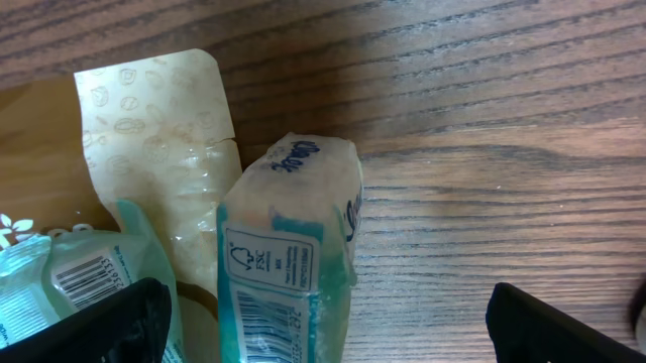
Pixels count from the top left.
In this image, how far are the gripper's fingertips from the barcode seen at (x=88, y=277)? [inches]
2.6
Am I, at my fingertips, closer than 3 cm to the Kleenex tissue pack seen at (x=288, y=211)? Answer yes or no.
no
